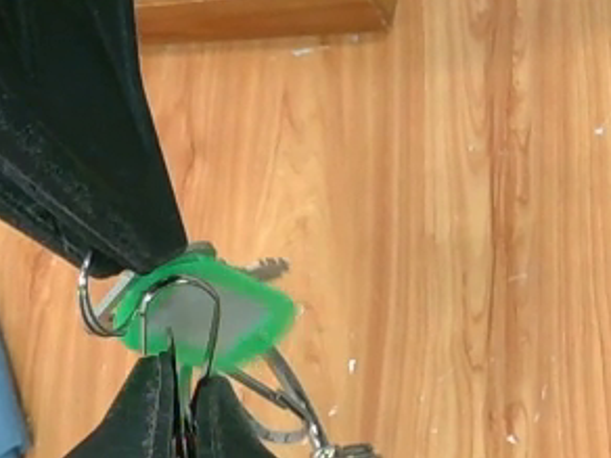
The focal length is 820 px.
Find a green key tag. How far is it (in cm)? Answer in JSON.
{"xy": [256, 310], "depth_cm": 14.3}
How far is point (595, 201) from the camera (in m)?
0.383
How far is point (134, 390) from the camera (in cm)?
12.6
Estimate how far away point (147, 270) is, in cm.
12.5
